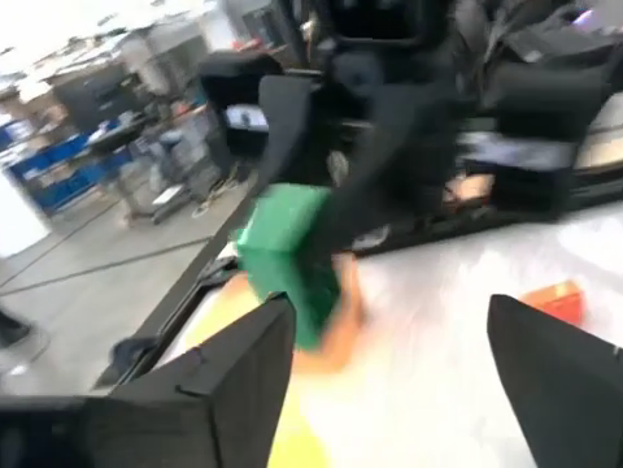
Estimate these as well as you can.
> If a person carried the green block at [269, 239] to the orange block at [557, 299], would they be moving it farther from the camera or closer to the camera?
Farther
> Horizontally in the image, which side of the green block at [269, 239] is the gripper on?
Right
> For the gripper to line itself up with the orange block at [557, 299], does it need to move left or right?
Right
